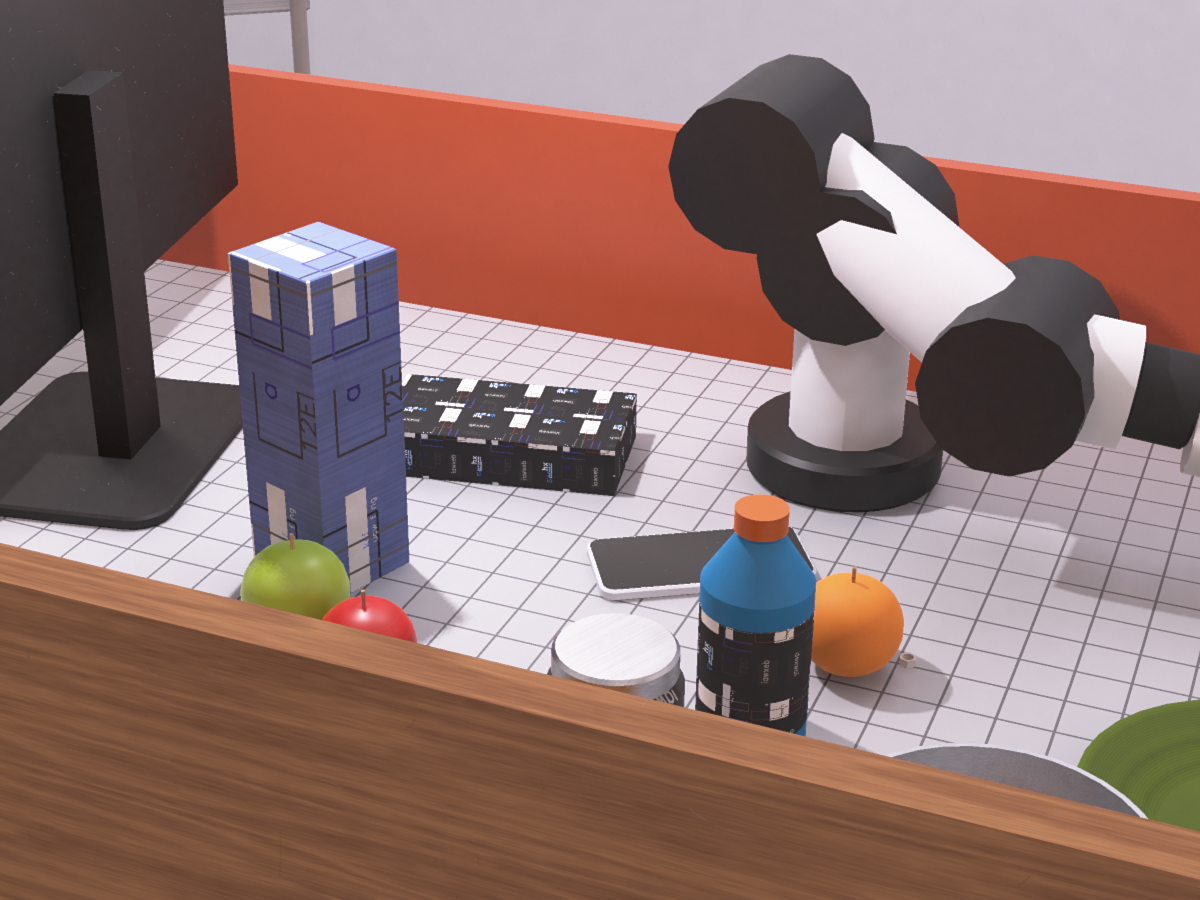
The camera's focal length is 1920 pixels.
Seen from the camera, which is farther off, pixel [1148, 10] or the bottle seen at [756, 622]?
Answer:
Between pixel [1148, 10] and the bottle seen at [756, 622], the one lying at greater depth is pixel [1148, 10].
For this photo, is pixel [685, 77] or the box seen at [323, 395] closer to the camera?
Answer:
When pixel [685, 77] and the box seen at [323, 395] are compared by distance to the camera, the closer is the box seen at [323, 395].
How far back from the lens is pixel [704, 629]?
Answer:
The distance between the lens and pixel [704, 629] is 1.07 m.
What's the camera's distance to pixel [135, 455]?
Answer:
In this image, the depth of pixel [135, 455] is roughly 1.39 m.
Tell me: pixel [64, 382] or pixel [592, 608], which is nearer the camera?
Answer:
Of pixel [64, 382] and pixel [592, 608], the camera is closer to pixel [592, 608].
